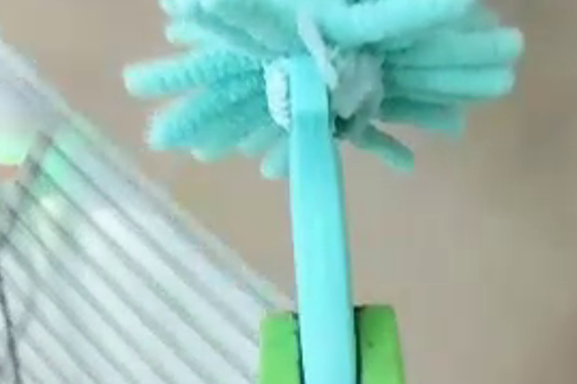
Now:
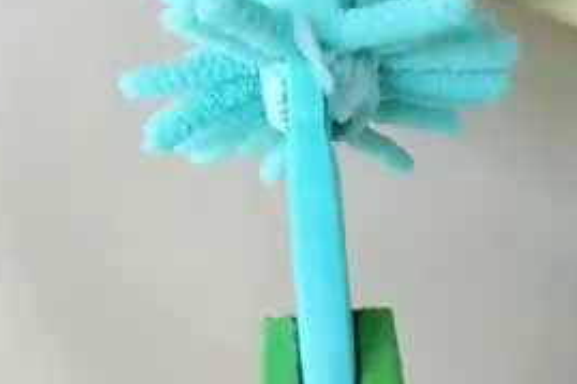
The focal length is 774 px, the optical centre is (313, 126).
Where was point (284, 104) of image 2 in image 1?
moved
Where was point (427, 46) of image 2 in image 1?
moved
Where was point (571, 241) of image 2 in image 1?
out of view
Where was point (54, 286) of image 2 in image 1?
out of view
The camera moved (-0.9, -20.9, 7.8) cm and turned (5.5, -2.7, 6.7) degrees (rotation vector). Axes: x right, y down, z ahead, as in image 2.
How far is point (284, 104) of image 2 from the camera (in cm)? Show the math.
In image 1: it moved, so can't triangulate
Estimated depth: about 15.1 cm
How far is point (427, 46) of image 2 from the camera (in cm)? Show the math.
In image 1: it moved, so can't triangulate
Estimated depth: about 16.3 cm
